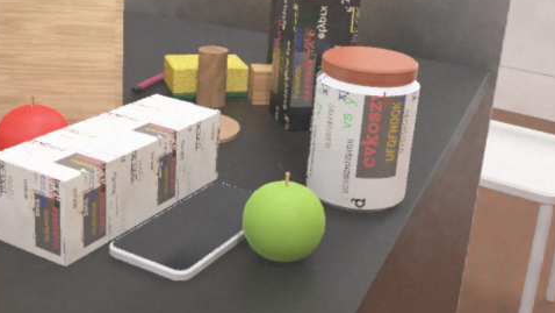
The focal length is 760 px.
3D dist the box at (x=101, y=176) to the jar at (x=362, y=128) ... 21.5 cm
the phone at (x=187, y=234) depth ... 58.4 cm
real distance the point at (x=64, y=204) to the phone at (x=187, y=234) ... 10.1 cm
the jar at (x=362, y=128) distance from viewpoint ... 62.6 cm
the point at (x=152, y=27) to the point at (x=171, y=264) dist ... 78.5 cm
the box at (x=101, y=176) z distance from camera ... 55.2 cm
